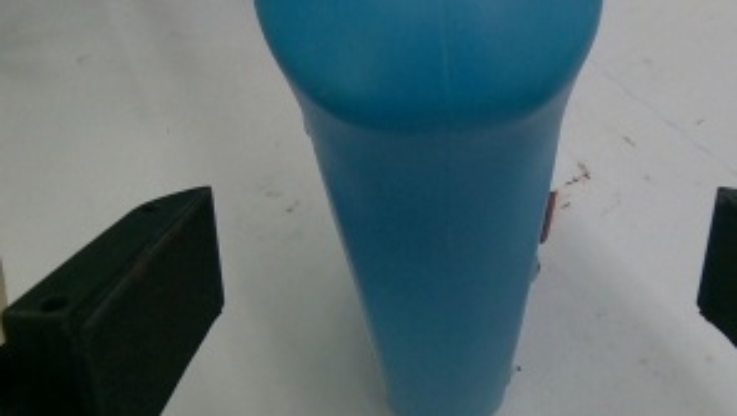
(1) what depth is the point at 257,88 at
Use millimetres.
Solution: 306
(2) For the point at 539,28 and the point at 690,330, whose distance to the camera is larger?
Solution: point at 690,330
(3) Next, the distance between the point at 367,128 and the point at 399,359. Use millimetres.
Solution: 86
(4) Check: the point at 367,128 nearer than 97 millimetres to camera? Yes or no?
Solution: yes
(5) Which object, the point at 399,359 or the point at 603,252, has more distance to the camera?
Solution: point at 603,252
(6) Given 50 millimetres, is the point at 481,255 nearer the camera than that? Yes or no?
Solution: no
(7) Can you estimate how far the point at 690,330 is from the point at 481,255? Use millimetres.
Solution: 152
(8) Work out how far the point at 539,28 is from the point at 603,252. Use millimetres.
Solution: 182
